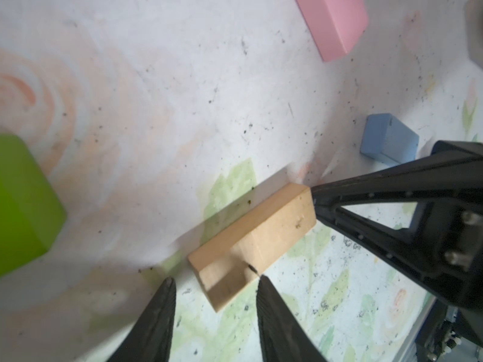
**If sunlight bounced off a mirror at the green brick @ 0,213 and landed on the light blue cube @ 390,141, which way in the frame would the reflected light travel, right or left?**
Right.

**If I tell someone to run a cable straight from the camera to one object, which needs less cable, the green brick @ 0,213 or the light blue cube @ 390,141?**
The green brick.

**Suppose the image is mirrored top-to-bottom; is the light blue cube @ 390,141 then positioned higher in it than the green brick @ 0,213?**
No.

